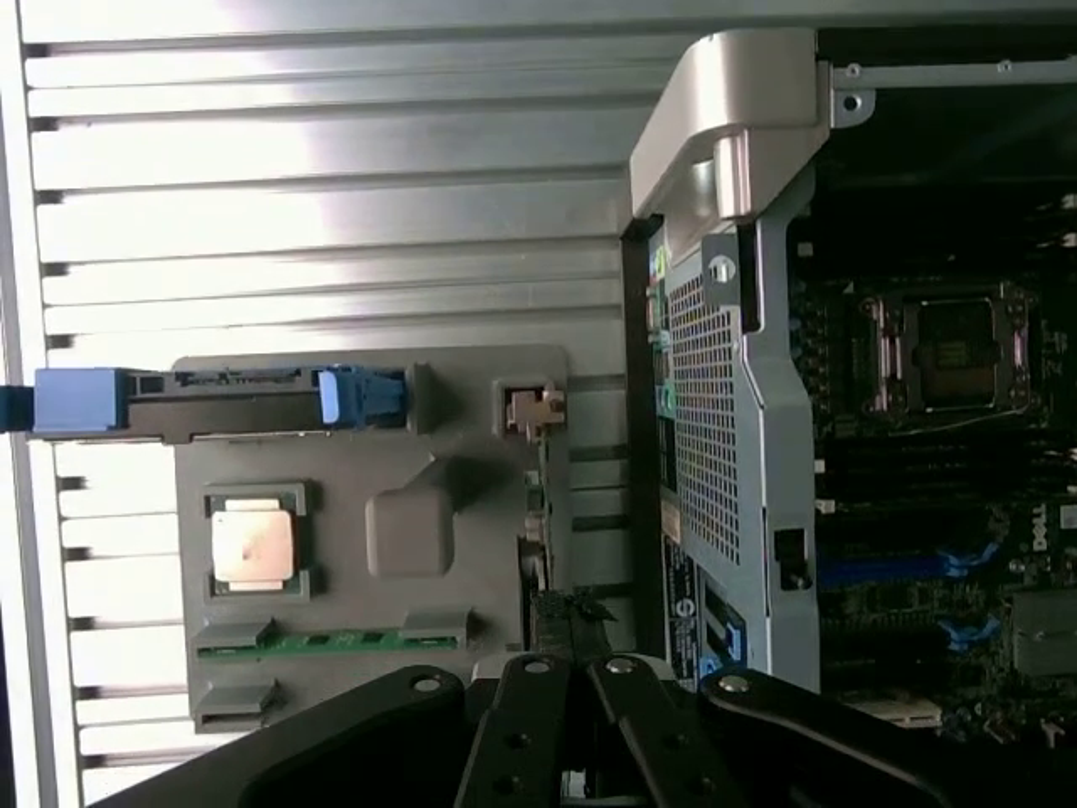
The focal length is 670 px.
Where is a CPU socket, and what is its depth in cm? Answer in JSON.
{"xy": [951, 344], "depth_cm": 36.0}
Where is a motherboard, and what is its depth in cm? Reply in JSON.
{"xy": [933, 298], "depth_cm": 36.0}
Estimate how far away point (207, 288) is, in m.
0.372
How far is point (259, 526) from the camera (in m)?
0.353
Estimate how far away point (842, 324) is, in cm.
35.6
